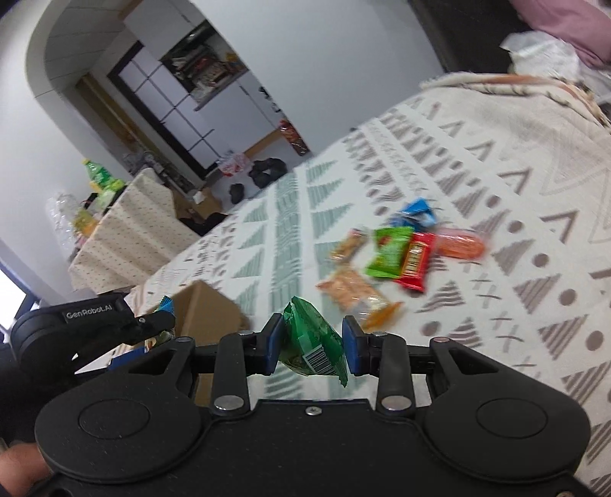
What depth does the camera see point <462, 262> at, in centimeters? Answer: around 25.4 centimeters
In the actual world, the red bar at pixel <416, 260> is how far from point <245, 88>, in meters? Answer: around 2.604 meters
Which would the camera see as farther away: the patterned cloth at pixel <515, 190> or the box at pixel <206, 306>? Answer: the box
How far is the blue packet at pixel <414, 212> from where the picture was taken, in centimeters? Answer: around 30.2 centimeters
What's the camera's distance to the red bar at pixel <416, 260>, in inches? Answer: around 10.8 inches
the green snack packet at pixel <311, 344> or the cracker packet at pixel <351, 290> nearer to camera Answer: the green snack packet
